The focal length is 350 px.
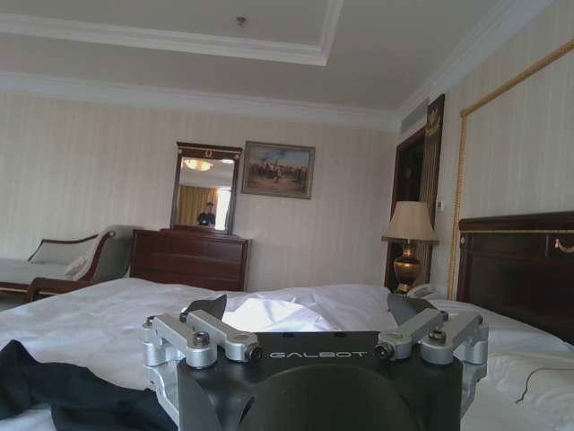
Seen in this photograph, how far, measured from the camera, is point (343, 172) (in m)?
4.079

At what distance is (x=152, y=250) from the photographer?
3526 mm

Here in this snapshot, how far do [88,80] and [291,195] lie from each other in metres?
2.628

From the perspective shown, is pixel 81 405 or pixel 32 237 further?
pixel 32 237

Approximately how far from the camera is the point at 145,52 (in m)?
3.175

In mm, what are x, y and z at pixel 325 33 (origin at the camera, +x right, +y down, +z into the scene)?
(289, -1474, 2787)

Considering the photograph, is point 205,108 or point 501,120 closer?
point 501,120

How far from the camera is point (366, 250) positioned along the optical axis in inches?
159.56

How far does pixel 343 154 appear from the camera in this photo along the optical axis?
4.086 m

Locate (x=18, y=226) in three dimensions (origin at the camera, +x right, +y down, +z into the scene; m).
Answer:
(-3.041, 0.075, 3.948)

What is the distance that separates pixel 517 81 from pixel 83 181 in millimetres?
4152

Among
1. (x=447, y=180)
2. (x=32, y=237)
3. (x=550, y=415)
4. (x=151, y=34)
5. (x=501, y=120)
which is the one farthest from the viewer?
(x=32, y=237)

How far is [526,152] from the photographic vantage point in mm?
1837

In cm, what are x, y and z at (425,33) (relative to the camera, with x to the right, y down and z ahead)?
(98.8, -134.4, 253.5)

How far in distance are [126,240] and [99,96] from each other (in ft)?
5.858

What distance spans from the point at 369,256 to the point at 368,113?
1648 millimetres

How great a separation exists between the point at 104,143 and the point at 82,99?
22.48 inches

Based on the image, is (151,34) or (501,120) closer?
(501,120)

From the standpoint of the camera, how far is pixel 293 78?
11.338ft

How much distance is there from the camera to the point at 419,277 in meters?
2.988

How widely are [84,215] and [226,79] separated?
7.211 ft

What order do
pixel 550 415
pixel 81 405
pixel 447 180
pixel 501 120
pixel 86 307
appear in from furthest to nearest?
pixel 447 180
pixel 501 120
pixel 86 307
pixel 550 415
pixel 81 405

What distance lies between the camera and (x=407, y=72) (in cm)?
313.5
